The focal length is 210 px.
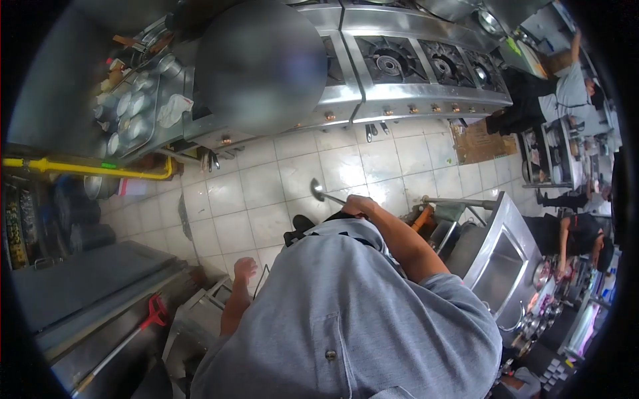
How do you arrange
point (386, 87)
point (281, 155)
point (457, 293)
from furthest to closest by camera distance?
point (281, 155), point (386, 87), point (457, 293)

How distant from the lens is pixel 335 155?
58.36 inches

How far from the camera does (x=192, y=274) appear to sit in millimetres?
1285

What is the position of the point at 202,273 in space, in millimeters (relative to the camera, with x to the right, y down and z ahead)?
(-897, 599, 1372)

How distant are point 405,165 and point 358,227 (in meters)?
1.100

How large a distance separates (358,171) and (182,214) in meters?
1.474

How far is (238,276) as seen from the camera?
2.024ft

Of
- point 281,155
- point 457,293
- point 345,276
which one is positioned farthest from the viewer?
point 281,155

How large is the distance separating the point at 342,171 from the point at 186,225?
1345 millimetres

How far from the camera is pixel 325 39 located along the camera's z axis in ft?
2.342

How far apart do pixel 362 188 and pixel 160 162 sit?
1.529 m

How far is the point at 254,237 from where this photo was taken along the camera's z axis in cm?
146.5

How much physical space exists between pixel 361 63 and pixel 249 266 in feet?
3.071

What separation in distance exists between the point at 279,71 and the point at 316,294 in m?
0.832

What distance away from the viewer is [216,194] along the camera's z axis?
1473 mm

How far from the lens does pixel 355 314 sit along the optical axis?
22.0cm

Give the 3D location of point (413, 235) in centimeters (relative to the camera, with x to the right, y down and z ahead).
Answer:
(22.3, 8.5, 42.2)

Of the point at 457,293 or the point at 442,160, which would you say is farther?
the point at 442,160

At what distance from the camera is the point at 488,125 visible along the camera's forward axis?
4.922 feet

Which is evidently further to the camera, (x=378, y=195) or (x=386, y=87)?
(x=378, y=195)

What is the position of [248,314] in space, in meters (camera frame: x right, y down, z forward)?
(-0.111, 0.193, 0.289)

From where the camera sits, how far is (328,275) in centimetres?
32.7

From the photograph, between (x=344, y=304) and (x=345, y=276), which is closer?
(x=344, y=304)
